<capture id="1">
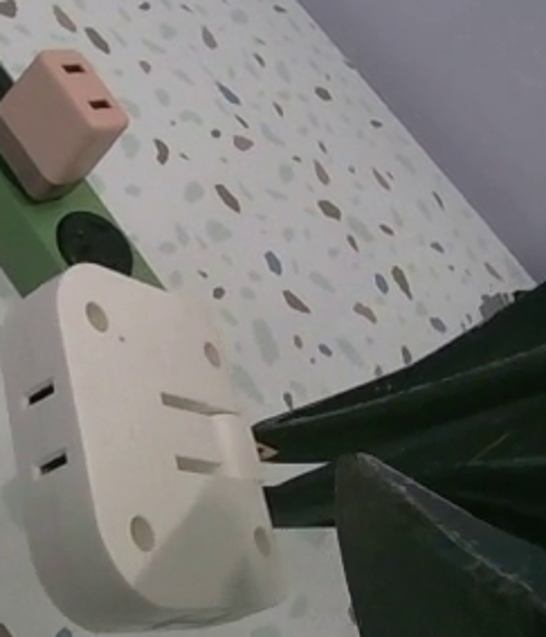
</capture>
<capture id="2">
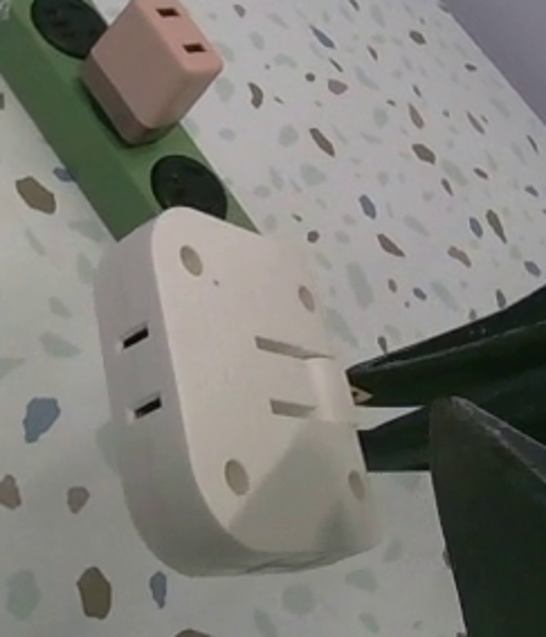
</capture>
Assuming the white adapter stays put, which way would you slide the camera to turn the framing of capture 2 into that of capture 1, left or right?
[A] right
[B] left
[A] right
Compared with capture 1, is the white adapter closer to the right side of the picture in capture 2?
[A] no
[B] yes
[B] yes
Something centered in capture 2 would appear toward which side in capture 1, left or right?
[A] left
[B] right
[A] left
